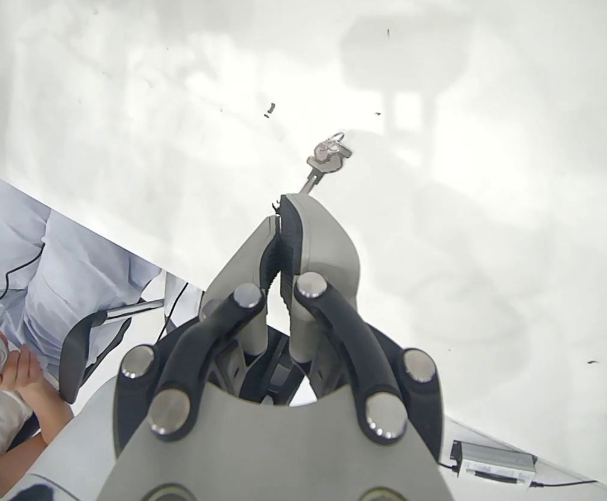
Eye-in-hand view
camera range to the spot at (x=495, y=332):
9.5 inches
depth of the spot at (x=2, y=32):
9.7 inches
more distant: the spot at (x=364, y=73) or the spot at (x=469, y=284):
the spot at (x=469, y=284)
